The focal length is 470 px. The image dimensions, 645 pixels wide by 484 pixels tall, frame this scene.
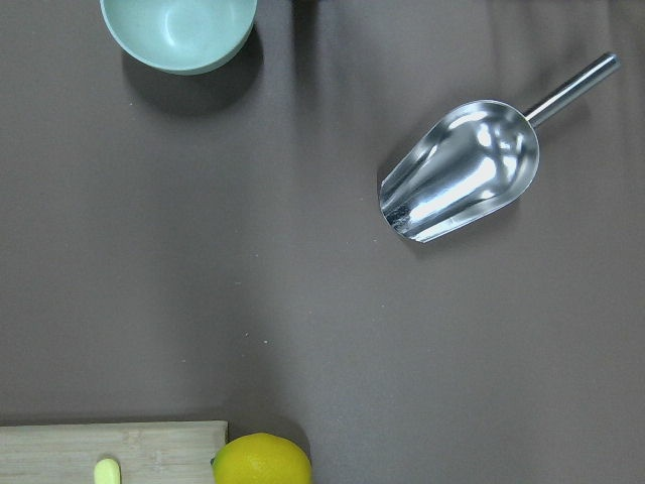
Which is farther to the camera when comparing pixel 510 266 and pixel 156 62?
pixel 510 266

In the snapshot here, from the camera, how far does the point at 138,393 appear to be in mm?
443

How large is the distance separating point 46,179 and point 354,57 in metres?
0.319

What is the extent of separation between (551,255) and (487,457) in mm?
204

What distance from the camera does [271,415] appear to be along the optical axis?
445 mm

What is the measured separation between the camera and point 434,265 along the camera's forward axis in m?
0.451

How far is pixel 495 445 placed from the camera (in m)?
0.448

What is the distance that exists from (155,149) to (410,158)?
0.243 meters

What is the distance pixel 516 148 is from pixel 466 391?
9.17 inches

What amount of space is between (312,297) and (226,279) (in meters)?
0.085

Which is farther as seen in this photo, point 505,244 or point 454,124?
point 505,244

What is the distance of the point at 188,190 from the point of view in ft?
1.472

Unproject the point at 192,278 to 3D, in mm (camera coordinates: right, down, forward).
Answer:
(-125, 37, 447)

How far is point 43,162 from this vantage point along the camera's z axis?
17.59 inches

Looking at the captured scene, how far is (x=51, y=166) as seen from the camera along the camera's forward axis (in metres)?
0.447

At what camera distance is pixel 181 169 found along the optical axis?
0.449 metres

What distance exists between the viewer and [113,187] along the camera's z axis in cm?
44.7

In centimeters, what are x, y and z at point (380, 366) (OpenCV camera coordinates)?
(5.4, 12.1, 44.8)

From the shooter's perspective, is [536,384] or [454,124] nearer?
[454,124]

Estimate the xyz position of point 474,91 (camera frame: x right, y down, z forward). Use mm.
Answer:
(147, -146, 456)

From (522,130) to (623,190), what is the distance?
0.133 metres
